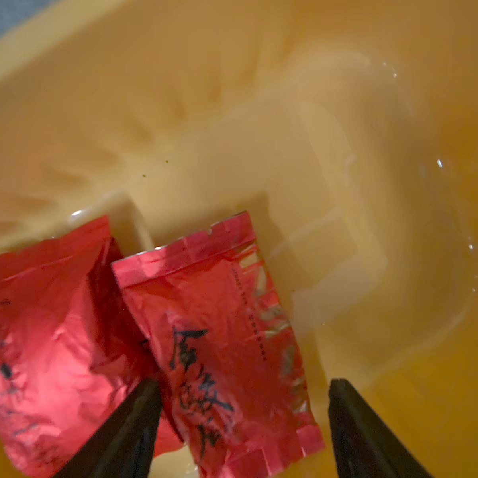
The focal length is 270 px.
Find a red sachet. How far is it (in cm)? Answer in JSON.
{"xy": [198, 289], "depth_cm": 10.0}
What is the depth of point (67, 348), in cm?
9.5
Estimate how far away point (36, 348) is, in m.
0.095
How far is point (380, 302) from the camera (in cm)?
13.0
